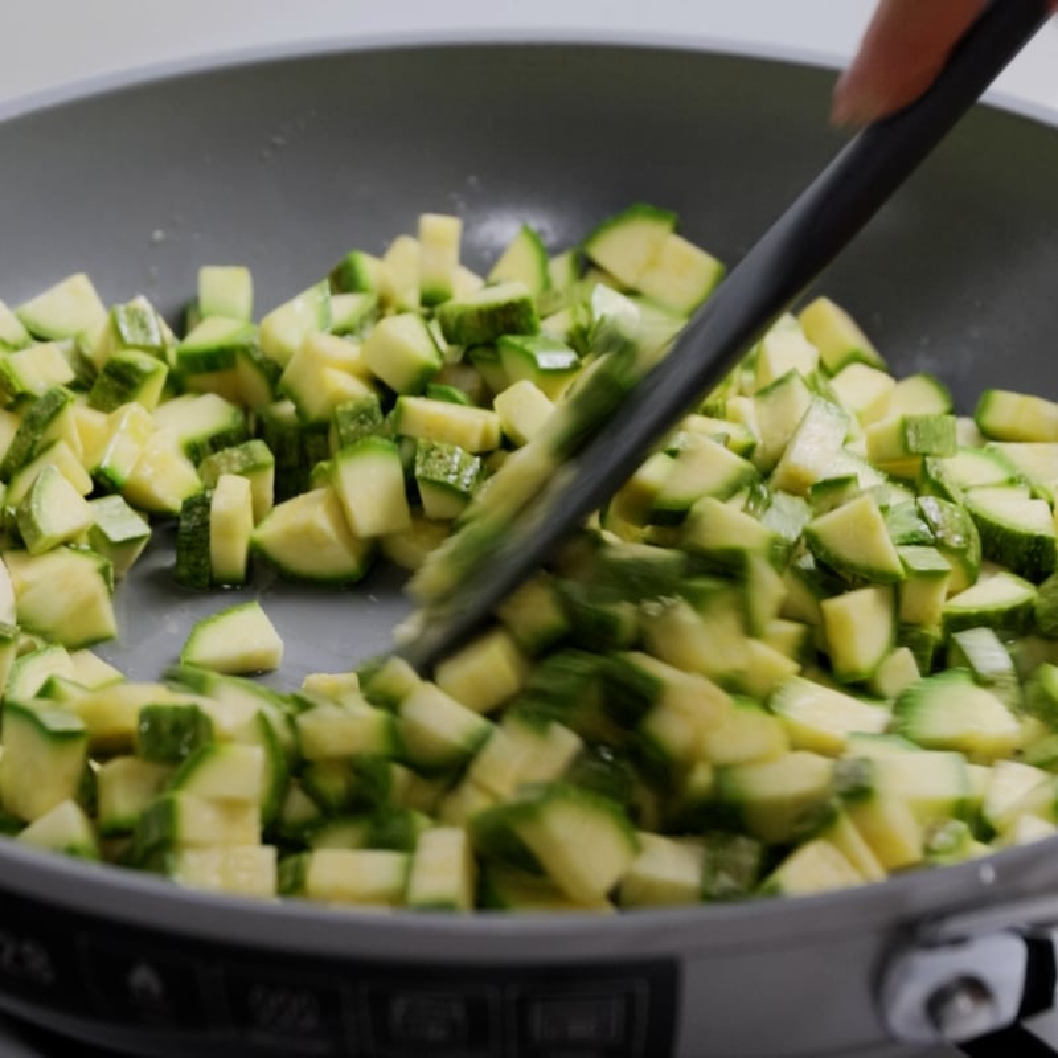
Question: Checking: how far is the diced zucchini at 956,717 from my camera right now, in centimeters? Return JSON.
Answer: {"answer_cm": 47.3}

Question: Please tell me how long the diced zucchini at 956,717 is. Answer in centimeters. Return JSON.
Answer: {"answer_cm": 2.7}

